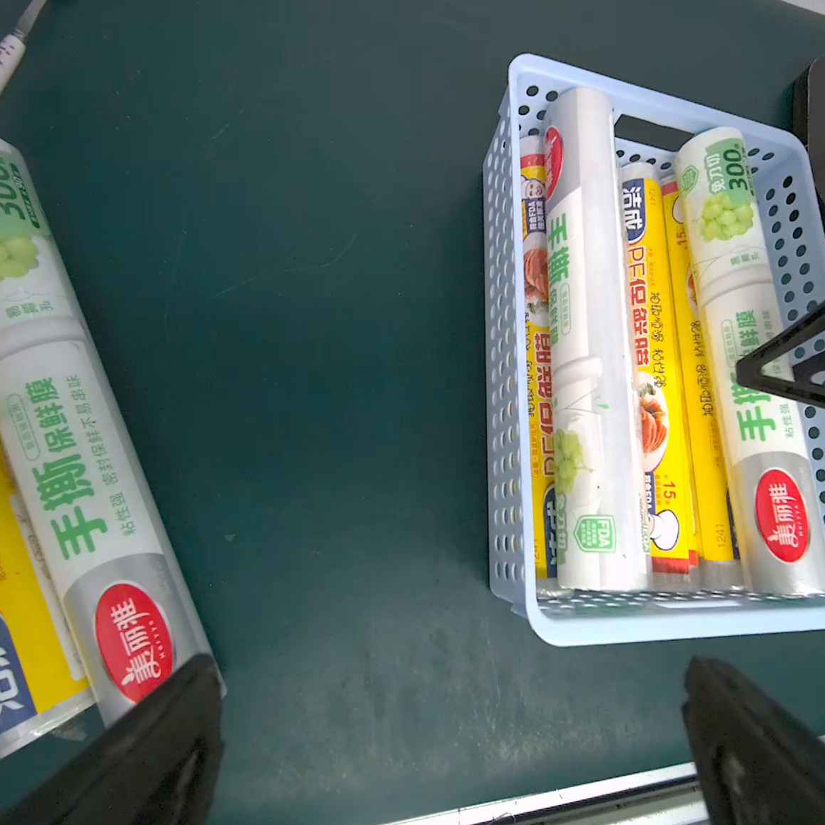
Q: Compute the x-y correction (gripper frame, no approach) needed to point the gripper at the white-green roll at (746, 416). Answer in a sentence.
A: Go 0.182 m to the right and 0.048 m down.
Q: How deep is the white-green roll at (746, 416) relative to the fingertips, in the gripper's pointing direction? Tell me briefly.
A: Looks like 0.212 m.
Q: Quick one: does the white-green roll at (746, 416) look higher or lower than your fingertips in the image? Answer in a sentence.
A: The white-green roll at (746, 416) is higher in the image.
